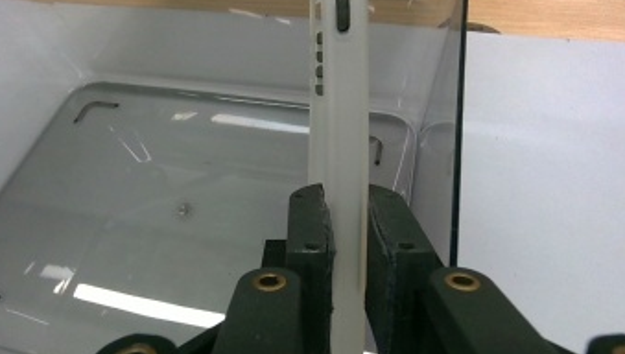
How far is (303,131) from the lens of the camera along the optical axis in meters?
0.23

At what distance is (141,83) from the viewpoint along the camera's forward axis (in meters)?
0.26

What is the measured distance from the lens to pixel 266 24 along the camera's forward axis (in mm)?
286

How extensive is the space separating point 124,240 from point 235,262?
0.06 m

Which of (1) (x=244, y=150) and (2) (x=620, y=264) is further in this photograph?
(1) (x=244, y=150)

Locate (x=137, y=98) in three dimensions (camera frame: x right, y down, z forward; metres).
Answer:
(-0.112, -0.050, 0.256)

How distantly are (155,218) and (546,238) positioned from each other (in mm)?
191

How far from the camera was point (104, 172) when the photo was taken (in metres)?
0.23

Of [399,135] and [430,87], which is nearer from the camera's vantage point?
[399,135]

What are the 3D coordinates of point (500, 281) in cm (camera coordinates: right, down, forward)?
(8.3, 4.6, 17.6)

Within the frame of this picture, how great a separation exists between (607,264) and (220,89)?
22.5 cm

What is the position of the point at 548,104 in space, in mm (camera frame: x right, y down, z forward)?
(134, -41, 230)

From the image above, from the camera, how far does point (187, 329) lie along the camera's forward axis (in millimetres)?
172

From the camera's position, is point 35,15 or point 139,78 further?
point 35,15

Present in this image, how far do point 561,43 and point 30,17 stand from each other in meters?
0.39

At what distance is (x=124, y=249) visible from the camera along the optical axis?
19.7 cm

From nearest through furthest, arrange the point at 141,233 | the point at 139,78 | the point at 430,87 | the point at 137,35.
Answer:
the point at 141,233
the point at 430,87
the point at 139,78
the point at 137,35

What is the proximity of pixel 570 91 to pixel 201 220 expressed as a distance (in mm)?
221

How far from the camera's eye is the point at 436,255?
76mm

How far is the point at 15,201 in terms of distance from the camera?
0.22 metres

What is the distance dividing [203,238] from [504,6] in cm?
28.2

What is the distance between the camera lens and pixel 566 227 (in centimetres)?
18.8

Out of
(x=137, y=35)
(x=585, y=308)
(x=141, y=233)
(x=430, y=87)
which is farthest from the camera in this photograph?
(x=137, y=35)
